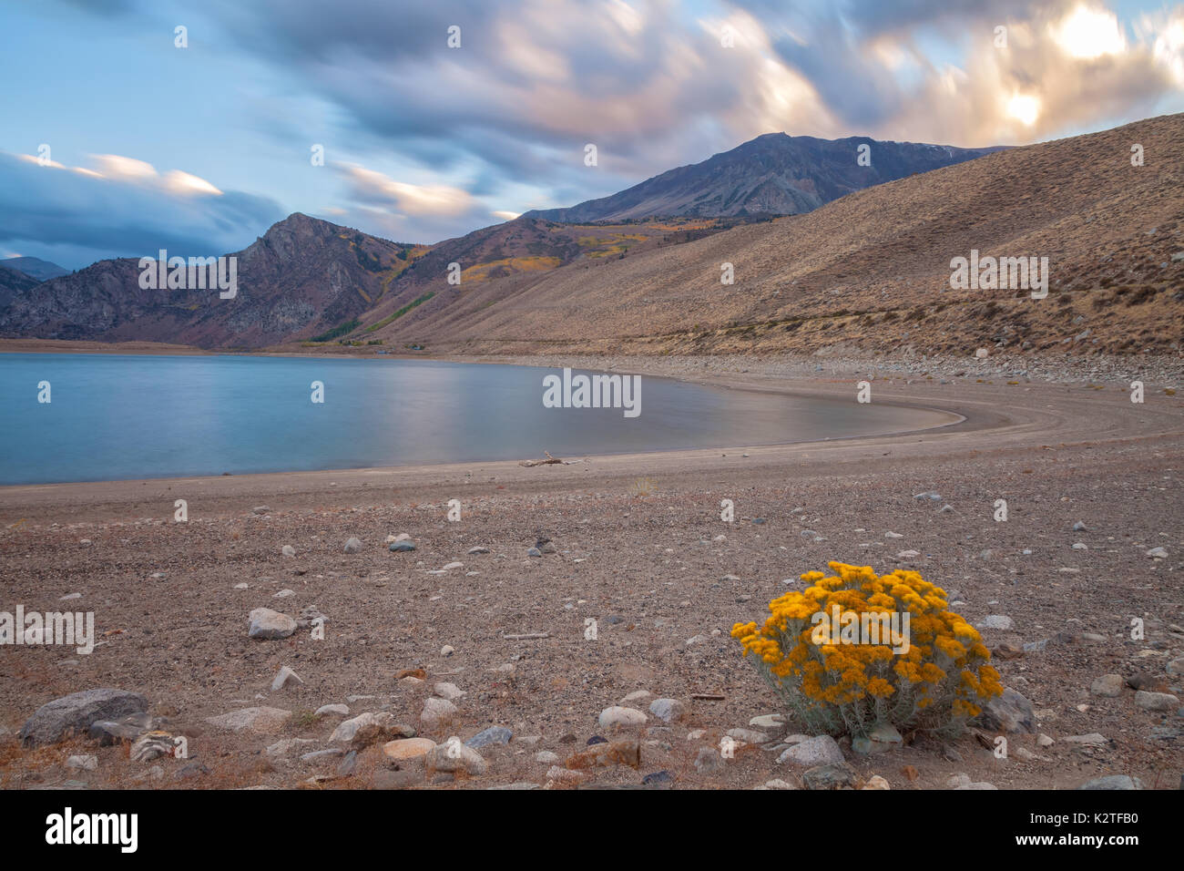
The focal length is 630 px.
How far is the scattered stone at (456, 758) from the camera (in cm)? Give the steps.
Opposite edges: (426, 757), (486, 763)
Actual size ≈ 32.6 cm
Size in pixels = √((486 - 426)² + (763 - 757)²) = 60 px
Distance = focal length · actual size / size in pixels = 630 · 32.6 / 60 = 342.3 cm
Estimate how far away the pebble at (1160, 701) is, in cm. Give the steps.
Opposite edges: (1134, 699), (1179, 704)
Actual size ≈ 28.4 cm
Size in pixels = √((1179 - 1134)² + (704 - 699)²) = 45 px
Distance = focal length · actual size / size in pixels = 630 · 28.4 / 45 = 397.6 cm
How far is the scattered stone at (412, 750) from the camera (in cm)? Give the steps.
Opposite edges: (383, 752), (435, 745)
Actual size ≈ 30.6 cm
Size in pixels = √((435 - 383)² + (752 - 745)²) = 52 px
Distance = focal length · actual size / size in pixels = 630 · 30.6 / 52 = 370.7 cm
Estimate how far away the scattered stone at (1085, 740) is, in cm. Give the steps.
Opposite edges: (1062, 739), (1108, 740)
Actual size ≈ 26.0 cm
Size in pixels = √((1108 - 1062)² + (740 - 739)²) = 46 px
Distance = focal length · actual size / size in pixels = 630 · 26.0 / 46 = 356.1 cm
